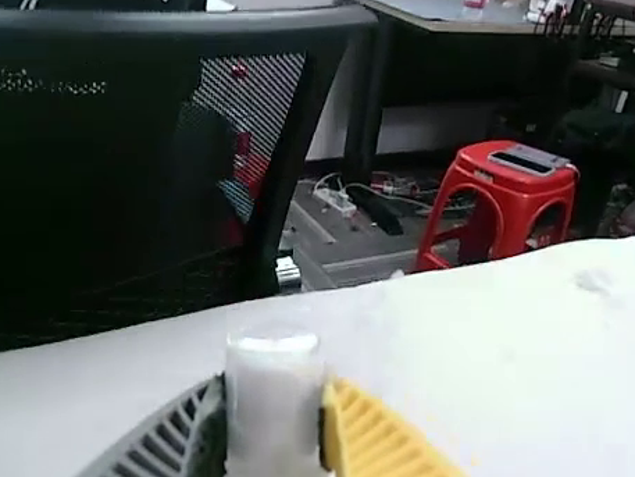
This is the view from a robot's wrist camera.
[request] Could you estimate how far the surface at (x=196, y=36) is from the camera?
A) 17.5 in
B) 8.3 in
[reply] A
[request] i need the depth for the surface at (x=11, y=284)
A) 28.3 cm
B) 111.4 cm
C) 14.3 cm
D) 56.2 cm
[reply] D
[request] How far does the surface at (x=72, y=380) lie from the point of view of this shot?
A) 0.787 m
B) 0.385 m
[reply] B
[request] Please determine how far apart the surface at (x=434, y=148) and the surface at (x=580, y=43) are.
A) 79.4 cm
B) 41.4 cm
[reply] A
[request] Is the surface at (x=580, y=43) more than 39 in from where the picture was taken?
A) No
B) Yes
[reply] B
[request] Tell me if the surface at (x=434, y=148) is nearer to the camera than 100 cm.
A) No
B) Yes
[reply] A
